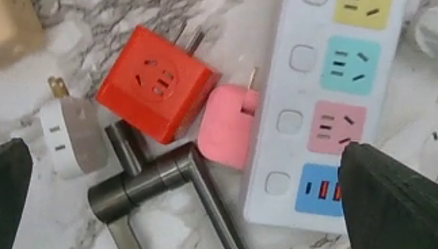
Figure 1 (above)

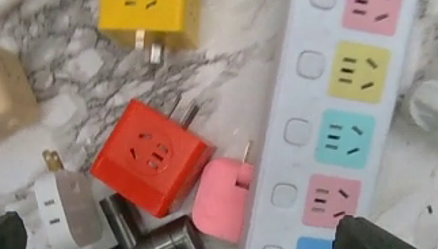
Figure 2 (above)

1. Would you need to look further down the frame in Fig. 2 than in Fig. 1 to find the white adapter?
yes
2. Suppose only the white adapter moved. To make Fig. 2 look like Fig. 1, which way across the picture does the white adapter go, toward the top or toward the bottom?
toward the top
